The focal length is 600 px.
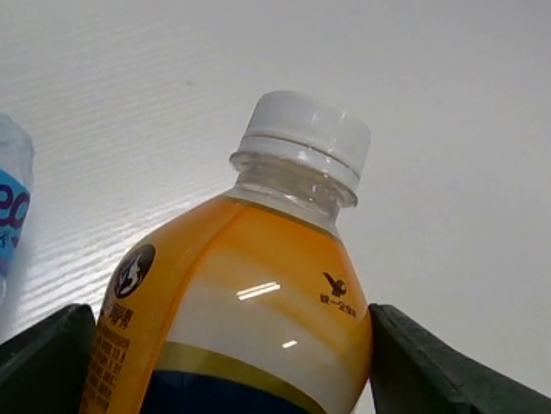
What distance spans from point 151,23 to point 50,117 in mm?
89

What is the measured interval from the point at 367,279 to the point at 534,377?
110 millimetres

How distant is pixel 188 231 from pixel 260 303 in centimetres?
2.3

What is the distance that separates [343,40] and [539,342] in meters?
0.22

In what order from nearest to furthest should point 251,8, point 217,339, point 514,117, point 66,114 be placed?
point 217,339 < point 66,114 < point 251,8 < point 514,117

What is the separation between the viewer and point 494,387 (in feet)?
0.30

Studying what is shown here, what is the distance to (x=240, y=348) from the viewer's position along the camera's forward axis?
0.347ft

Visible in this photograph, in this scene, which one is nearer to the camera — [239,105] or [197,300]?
[197,300]

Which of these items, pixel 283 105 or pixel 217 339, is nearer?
pixel 217 339

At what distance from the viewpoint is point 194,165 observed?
12.68 inches

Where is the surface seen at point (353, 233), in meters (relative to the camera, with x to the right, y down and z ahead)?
(0.043, 0.015, 0.336)

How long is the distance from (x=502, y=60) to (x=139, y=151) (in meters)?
0.28

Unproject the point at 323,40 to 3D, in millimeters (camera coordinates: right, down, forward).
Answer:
(31, -106, 395)

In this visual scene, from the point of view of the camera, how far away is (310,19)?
0.40 m

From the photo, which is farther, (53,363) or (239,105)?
(239,105)

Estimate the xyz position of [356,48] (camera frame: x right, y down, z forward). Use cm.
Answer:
(5.2, -10.3, 40.1)

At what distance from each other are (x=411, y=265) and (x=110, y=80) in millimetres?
195

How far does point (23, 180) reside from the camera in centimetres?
23.7

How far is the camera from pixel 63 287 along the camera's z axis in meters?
0.27

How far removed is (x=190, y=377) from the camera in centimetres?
10.4

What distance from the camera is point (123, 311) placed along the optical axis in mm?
114

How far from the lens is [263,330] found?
108mm

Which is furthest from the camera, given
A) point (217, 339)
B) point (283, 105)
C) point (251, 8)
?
point (251, 8)
